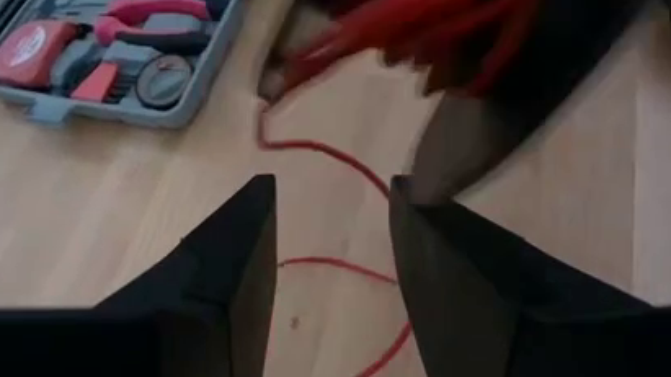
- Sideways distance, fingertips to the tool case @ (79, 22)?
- 178mm to the left.
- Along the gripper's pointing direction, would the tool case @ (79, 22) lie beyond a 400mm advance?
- Nope
